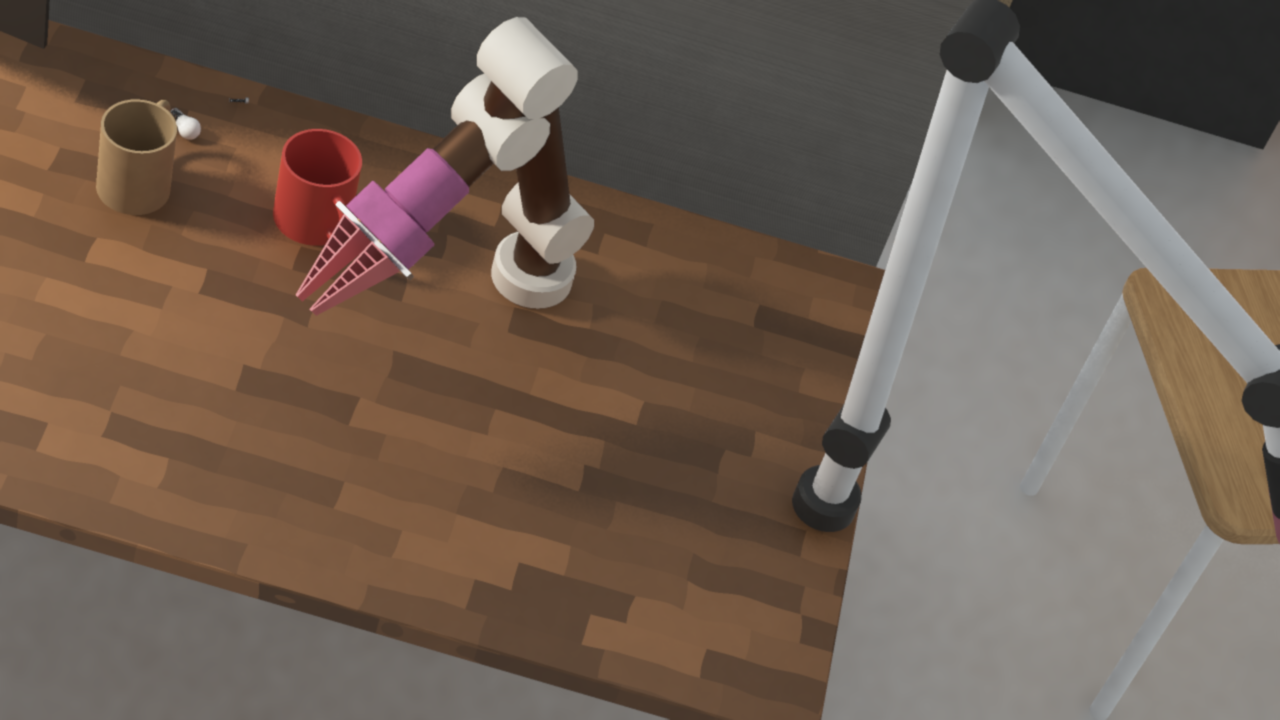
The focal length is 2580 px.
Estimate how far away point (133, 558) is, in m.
2.551
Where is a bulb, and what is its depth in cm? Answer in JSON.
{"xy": [186, 124], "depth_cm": 288.0}
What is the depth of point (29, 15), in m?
2.767
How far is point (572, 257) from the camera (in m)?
2.859
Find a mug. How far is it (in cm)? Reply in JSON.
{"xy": [315, 184], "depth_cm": 276.5}
